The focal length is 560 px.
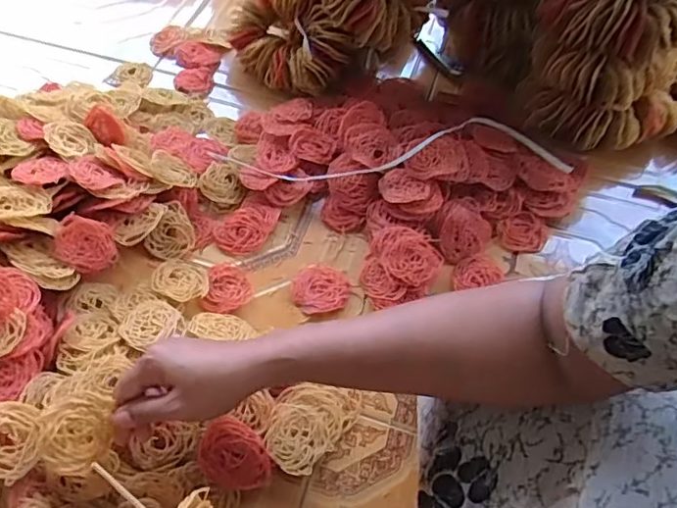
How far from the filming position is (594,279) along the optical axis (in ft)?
1.20

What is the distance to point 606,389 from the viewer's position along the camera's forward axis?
16.29 inches

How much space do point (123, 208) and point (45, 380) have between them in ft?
0.68

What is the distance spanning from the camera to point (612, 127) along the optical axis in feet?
2.38

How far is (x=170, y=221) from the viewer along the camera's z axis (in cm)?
63.1

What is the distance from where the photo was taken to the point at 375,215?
0.66m

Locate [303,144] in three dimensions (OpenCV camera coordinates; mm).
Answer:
(-45, -137, 705)

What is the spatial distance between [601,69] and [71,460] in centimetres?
68.4

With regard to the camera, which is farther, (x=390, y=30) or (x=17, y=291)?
(x=390, y=30)

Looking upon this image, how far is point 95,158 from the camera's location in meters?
0.61

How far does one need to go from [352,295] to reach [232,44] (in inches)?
16.88

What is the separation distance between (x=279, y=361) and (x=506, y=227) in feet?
1.22

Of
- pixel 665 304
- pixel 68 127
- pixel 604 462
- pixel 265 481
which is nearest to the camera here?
pixel 665 304

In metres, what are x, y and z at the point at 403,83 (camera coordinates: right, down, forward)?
(0.089, -0.238, 0.798)

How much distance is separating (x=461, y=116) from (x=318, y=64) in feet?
0.66

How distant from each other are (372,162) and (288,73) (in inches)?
7.76

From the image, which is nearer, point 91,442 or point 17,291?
point 91,442

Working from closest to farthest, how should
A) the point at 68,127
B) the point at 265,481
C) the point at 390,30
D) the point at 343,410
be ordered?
the point at 265,481, the point at 343,410, the point at 68,127, the point at 390,30

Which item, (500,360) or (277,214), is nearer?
(500,360)

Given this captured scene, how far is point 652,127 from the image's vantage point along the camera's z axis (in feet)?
2.41

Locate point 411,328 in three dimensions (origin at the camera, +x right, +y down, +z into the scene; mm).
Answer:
(55, 56, 431)

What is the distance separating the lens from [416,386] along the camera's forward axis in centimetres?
43.3

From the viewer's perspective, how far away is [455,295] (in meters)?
0.44
